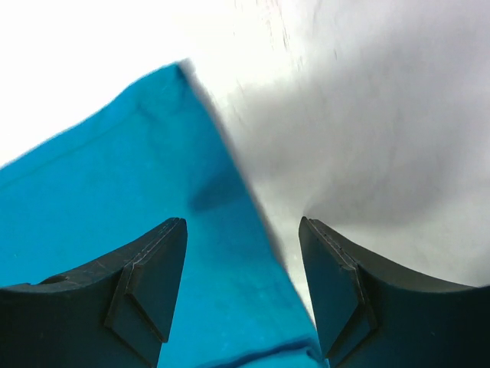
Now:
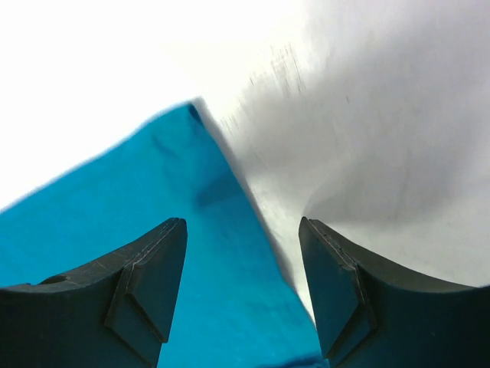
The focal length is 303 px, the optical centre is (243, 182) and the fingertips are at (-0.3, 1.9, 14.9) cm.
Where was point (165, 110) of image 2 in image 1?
[150, 71]
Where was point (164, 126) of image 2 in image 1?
[148, 90]
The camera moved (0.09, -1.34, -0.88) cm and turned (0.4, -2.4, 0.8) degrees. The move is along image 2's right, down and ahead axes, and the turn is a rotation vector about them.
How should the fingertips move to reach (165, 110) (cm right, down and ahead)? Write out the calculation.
Same point in image 1: (150, 71)
Lens distortion: small
With the camera's turn undone = (150, 71) rotated by (-0.4, 2.4, -0.8) degrees = (162, 76)
Shift in y = 76 − 110 = -34 px
Pixels from centre = 76 − 182 = -106 px
Depth = (focal length × move down − pixels from centre × move ahead) / shift = (303 × (-1.34) − (-106) × (-0.88)) / (-34) = (-406.02 − 93.28) / (-34) = -499.3 / (-34) = 14.7 cm
Right of the camera = (x − centre x) × depth / focal length = (165 − 243) × 14.7 / 303 = -3.8 cm
Down from the camera = (y − centre y) × depth / focal length = (110 − 182) × 14.7 / 303 = -3.5 cm
From the fingertips = (right, down, depth) − fingertips = (-3.8, -3.5, 14.7) − (-0.3, 1.9, 14.9) = (-3.5, -5.4, -0.2) cm
Between the fingers? no
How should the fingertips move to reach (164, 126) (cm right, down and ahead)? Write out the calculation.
Same point in image 1: (148, 90)
Lens distortion: small
With the camera's turn undone = (148, 90) rotated by (-0.4, 2.4, -0.8) degrees = (161, 95)
Shift in y = 95 − 126 = -31 px
Pixels from centre = 95 − 182 = -87 px
Depth = (focal length × move down − pixels from centre × move ahead) / shift = (303 × (-1.34) − (-87) × (-0.88)) / (-31) = (-406.02 − 76.56) / (-31) = -482.58 / (-31) = 15.6 cm
Right of the camera = (x − centre x) × depth / focal length = (164 − 243) × 15.6 / 303 = -4.1 cm
Down from the camera = (y − centre y) × depth / focal length = (126 − 182) × 15.6 / 303 = -2.9 cm
From the fingertips = (right, down, depth) − fingertips = (-4.1, -2.9, 15.6) − (-0.3, 1.9, 14.9) = (-3.8, -4.8, 0.7) cm
Between the fingers? no
